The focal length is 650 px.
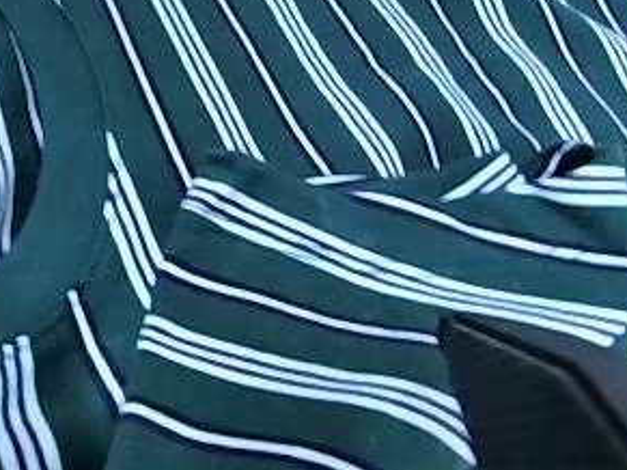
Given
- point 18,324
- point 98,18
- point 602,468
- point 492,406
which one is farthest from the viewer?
point 98,18

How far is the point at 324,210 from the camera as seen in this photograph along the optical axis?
0.523 ft

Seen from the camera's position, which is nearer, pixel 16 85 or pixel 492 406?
pixel 492 406

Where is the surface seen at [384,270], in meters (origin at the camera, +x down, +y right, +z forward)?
(0.009, 0.016, 0.159)

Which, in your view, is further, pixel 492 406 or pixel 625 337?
pixel 625 337

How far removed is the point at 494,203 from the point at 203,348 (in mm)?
88

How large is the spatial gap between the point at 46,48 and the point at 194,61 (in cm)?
4.0

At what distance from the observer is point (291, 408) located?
13.5cm

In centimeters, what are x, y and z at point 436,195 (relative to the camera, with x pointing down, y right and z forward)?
(-1.0, 3.1, 17.6)

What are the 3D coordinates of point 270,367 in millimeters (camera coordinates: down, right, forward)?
(28, -9, 138)

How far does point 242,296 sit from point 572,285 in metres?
0.088

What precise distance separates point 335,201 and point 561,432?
0.315 ft

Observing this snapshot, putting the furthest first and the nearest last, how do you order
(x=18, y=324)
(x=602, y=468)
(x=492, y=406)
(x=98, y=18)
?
(x=98, y=18) → (x=18, y=324) → (x=492, y=406) → (x=602, y=468)

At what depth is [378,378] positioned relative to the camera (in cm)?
14.3

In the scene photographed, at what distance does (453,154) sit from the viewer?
0.193 m

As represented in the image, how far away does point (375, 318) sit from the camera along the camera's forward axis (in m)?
0.152

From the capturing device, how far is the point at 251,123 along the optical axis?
0.579ft

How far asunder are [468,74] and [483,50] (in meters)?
0.013

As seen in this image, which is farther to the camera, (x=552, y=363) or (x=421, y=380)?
(x=421, y=380)

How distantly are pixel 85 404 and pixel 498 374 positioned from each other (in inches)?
3.14

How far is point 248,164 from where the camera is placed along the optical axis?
15.8cm

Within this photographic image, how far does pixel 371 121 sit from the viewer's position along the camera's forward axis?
19.1 cm

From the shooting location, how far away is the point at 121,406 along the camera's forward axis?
126mm
